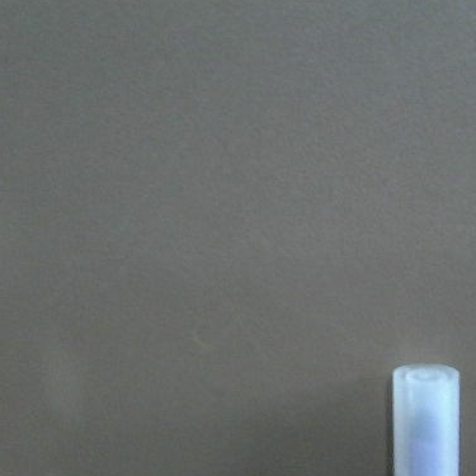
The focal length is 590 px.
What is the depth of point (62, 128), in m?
0.14
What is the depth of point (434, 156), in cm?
13.8
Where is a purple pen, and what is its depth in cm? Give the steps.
Position in the image: (427, 389)
Edges: (394, 468), (458, 468)
Span in the image = 458 - 394 = 64 px
Actual span ~ 1.5 cm
Distance from the camera = focal length * actual span / span in the image = 590 * 1.5 / 64 = 13.8 cm
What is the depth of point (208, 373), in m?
0.15
